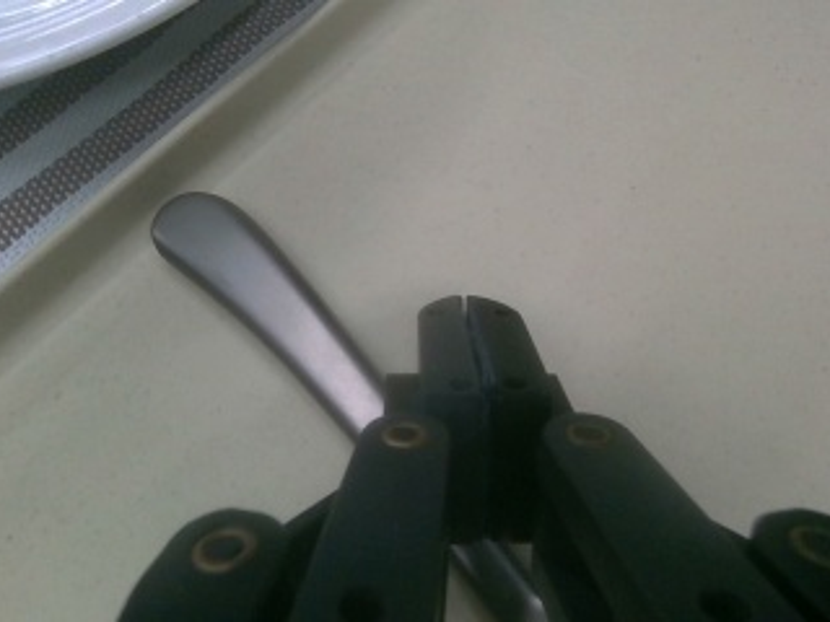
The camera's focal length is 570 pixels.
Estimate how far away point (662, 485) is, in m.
0.061
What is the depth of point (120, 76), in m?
0.142
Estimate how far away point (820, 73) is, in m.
0.135
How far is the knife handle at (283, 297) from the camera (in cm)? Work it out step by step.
True size ~ 1.5 cm
Endpoints: (252, 331), (302, 278)
Apparent size = sqrt((302 - 252)**2 + (331 - 278)**2) = 73 px
Depth = focal length * true size / apparent size = 570 * 1.5 / 73 = 11.7 cm
